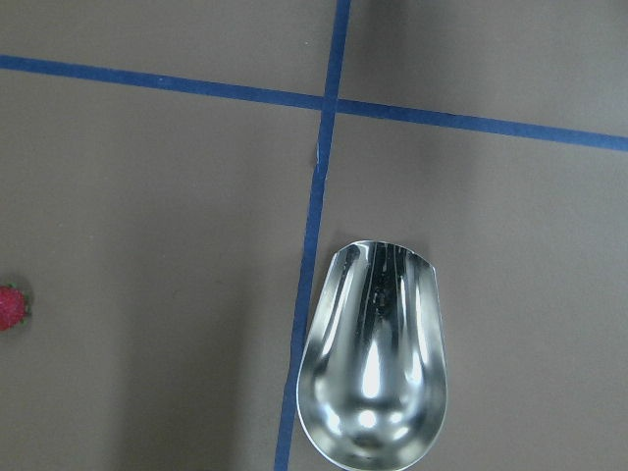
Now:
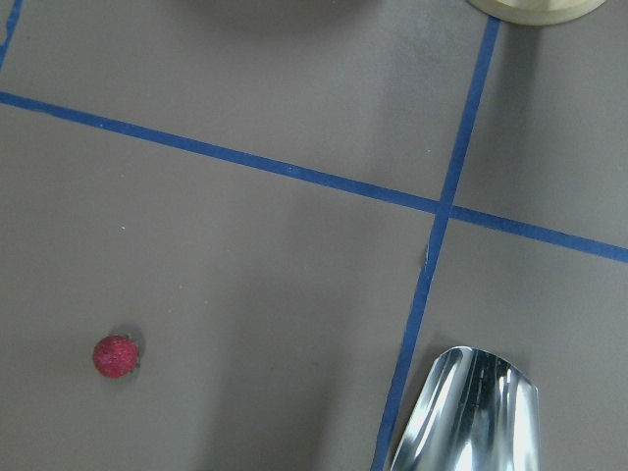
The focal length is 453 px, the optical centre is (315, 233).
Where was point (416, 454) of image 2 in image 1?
[326, 351]
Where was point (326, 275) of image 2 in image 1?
[216, 189]
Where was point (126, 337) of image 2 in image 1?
[8, 286]
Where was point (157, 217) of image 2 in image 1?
[20, 152]
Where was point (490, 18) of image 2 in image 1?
out of view
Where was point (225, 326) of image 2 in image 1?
[117, 258]
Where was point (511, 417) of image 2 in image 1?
[412, 300]
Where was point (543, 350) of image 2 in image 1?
[440, 233]
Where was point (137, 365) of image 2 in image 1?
[27, 314]
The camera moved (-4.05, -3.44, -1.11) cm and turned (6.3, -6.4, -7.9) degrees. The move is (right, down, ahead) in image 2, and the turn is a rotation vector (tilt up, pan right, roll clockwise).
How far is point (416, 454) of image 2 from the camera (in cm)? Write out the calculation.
Match in image 1: (326, 351)
Lens distortion: small
With the camera's turn undone = (326, 351) rotated by (-6.3, 6.4, 7.9) degrees = (358, 411)
Disparity in x = 358 − 416 = -58 px
Pixels from centre = 358 − 315 = 43 px
Depth = (focal length × move right − pixels from centre × move ahead) ÷ disparity = (453 × (-4.05) − 43 × (-1.11)) ÷ (-58) = (-1834.65 − (-47.73)) ÷ (-58) = -1786.92 ÷ (-58) = 30.8 cm
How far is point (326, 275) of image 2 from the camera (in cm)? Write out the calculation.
Match in image 1: (216, 189)
Lens distortion: small
With the camera's turn undone = (216, 189) rotated by (-6.3, 6.4, 7.9) degrees = (272, 230)
Disparity in x = 272 − 326 = -54 px
Pixels from centre = 272 − 315 = -43 px
Depth = (focal length × move right − pixels from centre × move ahead) ÷ disparity = (453 × (-4.05) − (-43) × (-1.11)) ÷ (-54) = (-1834.65 − 47.73) ÷ (-54) = -1882.38 ÷ (-54) = 34.9 cm
